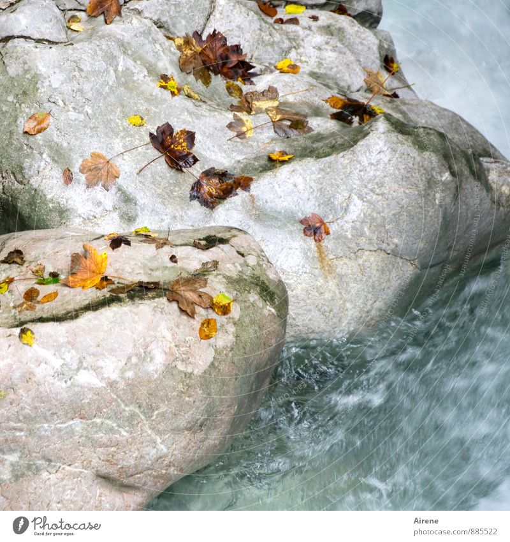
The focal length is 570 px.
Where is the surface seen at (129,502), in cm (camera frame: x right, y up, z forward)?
(-54, -98, 241)

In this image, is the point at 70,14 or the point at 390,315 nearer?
the point at 390,315

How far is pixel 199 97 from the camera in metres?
3.82

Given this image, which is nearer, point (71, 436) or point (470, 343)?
point (71, 436)

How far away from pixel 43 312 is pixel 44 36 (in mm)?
2014

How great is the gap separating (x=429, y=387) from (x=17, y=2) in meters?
3.51

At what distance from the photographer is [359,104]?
4.23 m

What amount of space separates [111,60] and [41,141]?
0.71 meters

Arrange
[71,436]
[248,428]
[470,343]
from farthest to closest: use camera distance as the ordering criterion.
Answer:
[470,343] > [248,428] > [71,436]

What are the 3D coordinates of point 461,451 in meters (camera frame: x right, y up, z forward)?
(1.18, -1.03, 3.26)

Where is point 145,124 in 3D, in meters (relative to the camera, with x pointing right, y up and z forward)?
(-0.67, 0.90, 3.48)

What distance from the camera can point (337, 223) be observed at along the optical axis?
127 inches

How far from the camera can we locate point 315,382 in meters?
3.33

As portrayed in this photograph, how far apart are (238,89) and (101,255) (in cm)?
210

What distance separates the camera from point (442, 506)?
3025mm

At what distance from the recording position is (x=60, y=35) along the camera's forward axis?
357 centimetres

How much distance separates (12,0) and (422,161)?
274 cm

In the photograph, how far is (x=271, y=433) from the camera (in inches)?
125

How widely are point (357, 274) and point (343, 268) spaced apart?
84mm

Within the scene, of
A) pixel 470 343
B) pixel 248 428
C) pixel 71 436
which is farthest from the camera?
pixel 470 343

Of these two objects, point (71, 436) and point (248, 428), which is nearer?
point (71, 436)

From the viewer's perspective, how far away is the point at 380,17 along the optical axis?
573 cm

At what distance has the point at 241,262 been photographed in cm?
280
